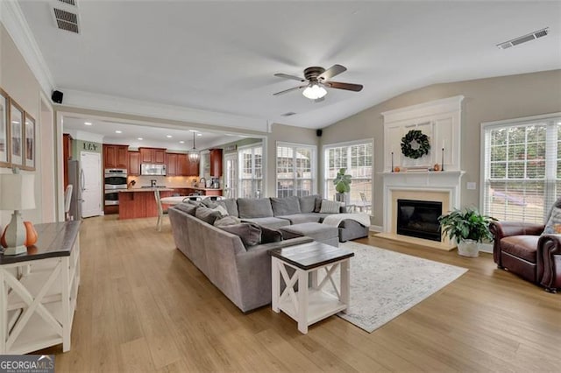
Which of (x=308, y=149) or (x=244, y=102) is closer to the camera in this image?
(x=244, y=102)

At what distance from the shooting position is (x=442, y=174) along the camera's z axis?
484 cm

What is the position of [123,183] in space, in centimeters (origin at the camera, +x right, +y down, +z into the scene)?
(-572, -11, 908)

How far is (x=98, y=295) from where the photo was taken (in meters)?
2.82

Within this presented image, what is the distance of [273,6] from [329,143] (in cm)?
520

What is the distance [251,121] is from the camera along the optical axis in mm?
6309

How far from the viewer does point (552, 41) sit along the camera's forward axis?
10.1ft

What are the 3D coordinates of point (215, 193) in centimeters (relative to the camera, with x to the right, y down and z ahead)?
(-240, 24, 916)

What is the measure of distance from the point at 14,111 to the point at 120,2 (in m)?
1.42

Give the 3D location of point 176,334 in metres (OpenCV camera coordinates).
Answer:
(-0.88, 1.26, 2.12)

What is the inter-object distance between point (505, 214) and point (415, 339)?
368 cm

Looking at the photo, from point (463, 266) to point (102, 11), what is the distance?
5.41 metres

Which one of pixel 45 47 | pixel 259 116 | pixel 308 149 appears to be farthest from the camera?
pixel 308 149

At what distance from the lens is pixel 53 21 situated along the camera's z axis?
2420 mm

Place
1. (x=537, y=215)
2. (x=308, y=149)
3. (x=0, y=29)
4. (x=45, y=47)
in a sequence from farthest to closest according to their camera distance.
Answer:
1. (x=308, y=149)
2. (x=537, y=215)
3. (x=45, y=47)
4. (x=0, y=29)

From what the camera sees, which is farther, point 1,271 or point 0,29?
point 0,29

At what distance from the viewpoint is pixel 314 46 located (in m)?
3.04

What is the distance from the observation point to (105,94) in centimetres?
434

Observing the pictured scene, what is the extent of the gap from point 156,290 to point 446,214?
199 inches

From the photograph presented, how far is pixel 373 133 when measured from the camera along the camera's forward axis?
20.0 ft

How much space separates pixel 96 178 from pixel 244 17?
8.48 metres

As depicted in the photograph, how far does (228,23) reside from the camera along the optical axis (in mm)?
2555

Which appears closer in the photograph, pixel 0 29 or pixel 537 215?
pixel 0 29
